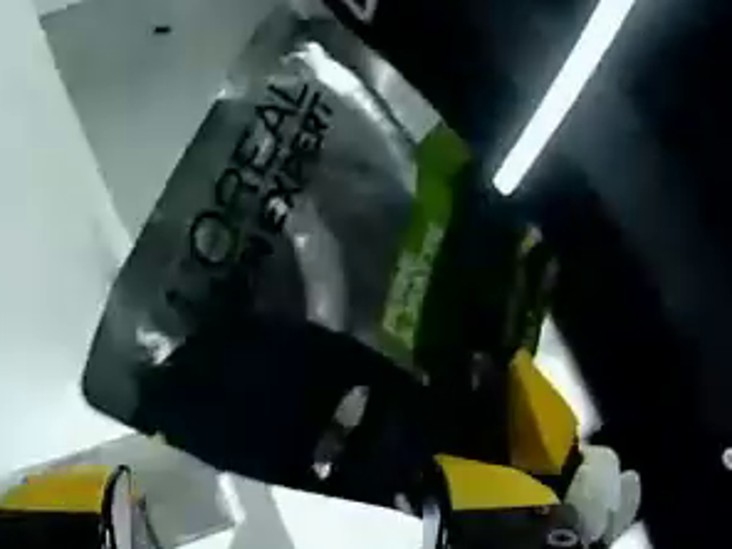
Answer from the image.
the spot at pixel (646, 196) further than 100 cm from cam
yes
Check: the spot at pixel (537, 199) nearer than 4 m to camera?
yes
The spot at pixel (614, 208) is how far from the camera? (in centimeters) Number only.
250.1
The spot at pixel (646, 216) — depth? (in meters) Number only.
2.333
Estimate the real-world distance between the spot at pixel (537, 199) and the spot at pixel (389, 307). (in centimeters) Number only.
302.2
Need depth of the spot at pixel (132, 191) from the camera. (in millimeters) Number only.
2696
